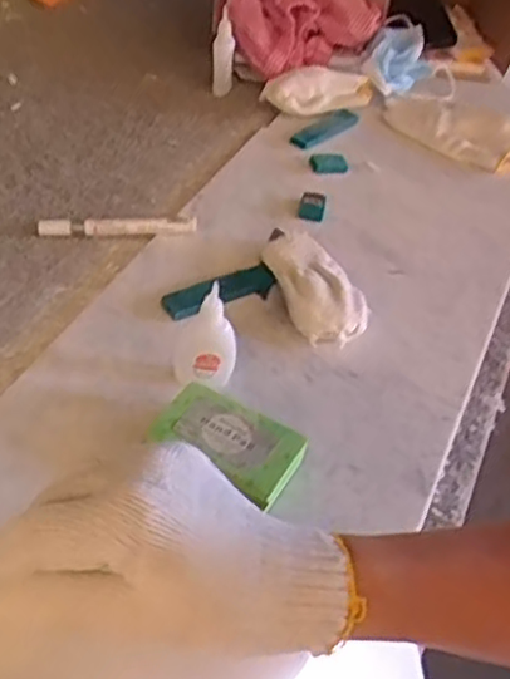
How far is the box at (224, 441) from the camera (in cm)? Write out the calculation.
Edge pixels: (170, 402), (291, 478)
Actual size ≈ 9.8 cm
Size in the image = √((291 − 170)² + (478 − 402)²) = 143 px
Focal length ≈ 770 px
Depth = focal length × actual size ÷ size in the image = 770 × 9.8 ÷ 143 = 52.8 cm
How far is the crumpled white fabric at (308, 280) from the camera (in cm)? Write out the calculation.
Edge pixels: (271, 233), (354, 338)
Actual size ≈ 11.4 cm
Size in the image = √((354 − 271)² + (338 − 233)²) = 134 px
Depth = focal length × actual size ÷ size in the image = 770 × 11.4 ÷ 134 = 65.5 cm
